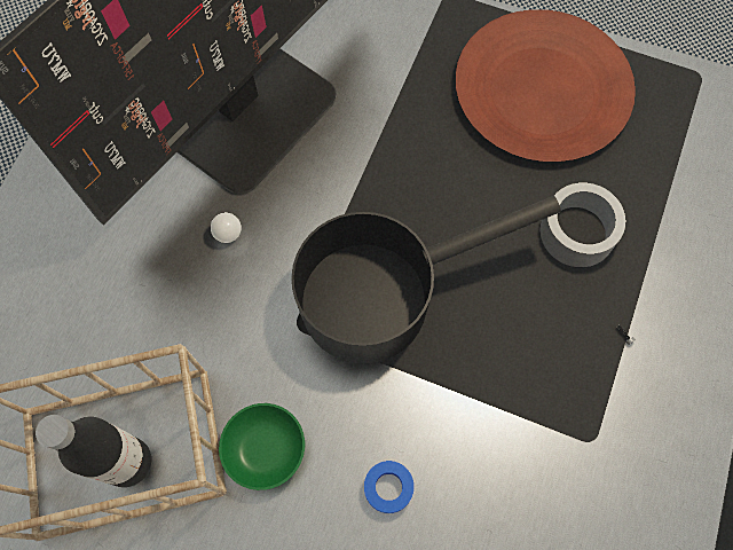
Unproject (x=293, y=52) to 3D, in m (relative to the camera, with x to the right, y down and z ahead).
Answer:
(-0.108, -0.331, 1.148)

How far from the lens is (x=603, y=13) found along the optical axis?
2194 mm

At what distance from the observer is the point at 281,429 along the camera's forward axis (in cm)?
94.6

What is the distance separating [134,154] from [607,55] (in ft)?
2.234

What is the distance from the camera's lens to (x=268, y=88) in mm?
1114

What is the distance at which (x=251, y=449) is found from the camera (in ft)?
3.081

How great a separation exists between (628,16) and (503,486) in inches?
67.34

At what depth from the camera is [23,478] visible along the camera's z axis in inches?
36.79

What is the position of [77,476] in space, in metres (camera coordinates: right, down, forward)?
(-0.348, 0.242, 0.935)

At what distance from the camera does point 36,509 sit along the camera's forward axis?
91.2 cm

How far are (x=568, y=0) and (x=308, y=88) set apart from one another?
1386 millimetres

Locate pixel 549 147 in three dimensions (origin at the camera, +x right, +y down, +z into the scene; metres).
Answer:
(0.255, -0.178, 1.071)

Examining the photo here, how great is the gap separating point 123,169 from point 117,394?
0.910 ft

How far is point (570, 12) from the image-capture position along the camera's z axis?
7.207 feet

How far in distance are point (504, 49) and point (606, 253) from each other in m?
0.352

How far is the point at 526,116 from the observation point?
1099mm

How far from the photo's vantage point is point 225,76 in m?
0.987

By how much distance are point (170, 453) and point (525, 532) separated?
43.6 cm
